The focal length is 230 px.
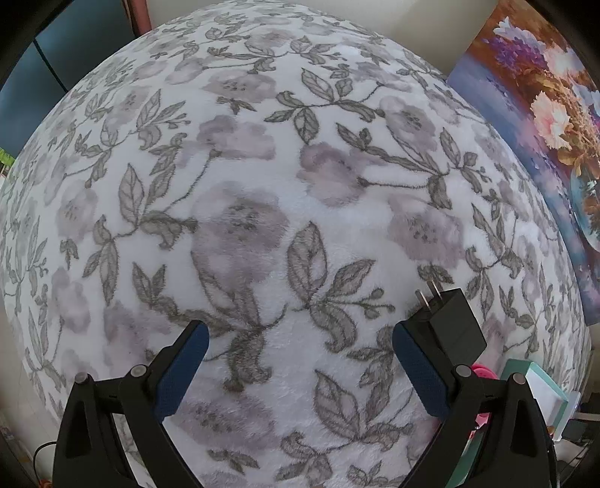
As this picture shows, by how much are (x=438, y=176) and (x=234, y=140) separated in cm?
17.5

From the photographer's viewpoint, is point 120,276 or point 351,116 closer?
point 120,276

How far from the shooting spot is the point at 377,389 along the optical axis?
130mm

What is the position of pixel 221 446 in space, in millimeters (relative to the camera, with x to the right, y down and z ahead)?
(-54, 130, 112)

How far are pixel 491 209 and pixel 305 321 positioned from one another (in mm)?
213

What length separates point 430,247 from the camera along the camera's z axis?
153 mm

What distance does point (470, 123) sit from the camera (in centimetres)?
19.5

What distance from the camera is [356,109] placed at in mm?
175

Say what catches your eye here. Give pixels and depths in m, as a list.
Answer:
- charger plug (450, 323): 0.117 m

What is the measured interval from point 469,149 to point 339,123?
0.512 feet

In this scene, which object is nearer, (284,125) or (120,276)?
(120,276)

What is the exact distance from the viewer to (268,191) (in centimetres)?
14.9

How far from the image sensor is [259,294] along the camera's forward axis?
5.36 inches

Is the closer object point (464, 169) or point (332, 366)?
point (332, 366)

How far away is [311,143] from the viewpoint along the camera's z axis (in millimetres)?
161

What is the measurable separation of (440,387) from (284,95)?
9.13 inches

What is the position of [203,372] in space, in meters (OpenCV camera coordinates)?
(-0.060, 0.072, 0.123)

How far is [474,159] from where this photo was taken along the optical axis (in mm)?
180
